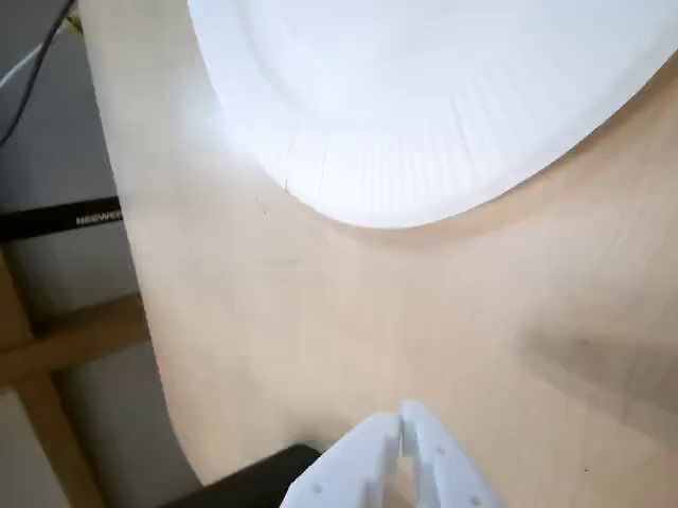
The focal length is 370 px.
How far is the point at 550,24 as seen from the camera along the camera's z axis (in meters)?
0.065

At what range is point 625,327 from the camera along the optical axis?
7.1 centimetres
